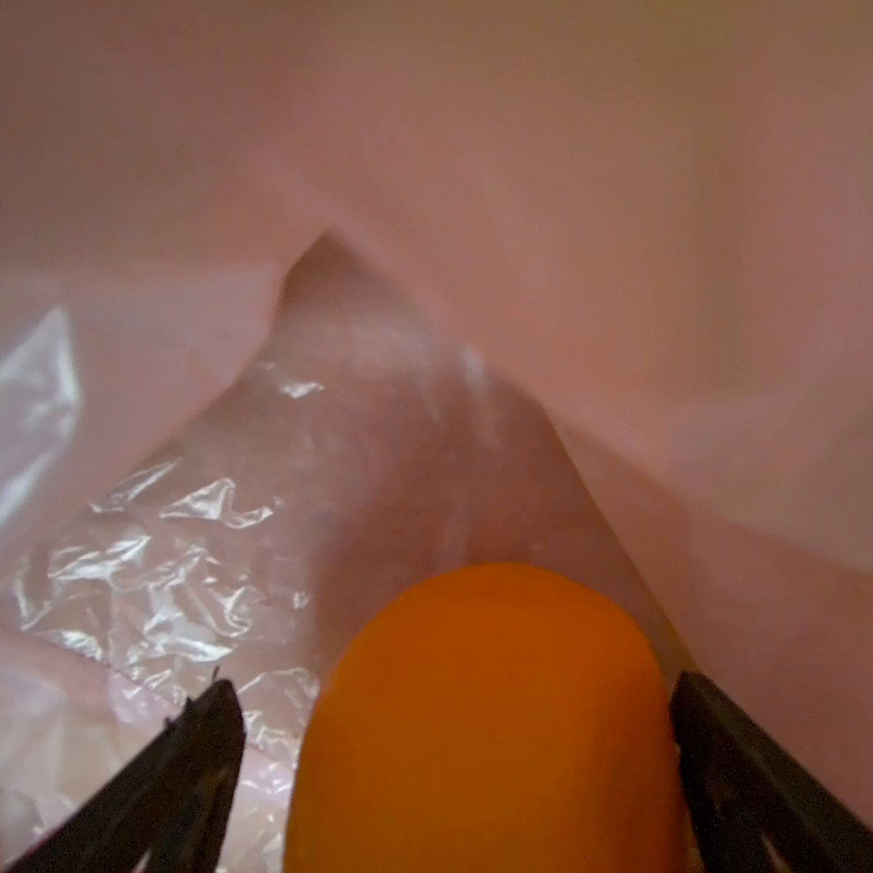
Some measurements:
the orange at pixel [488, 747] lateral displacement: right 0.3 cm
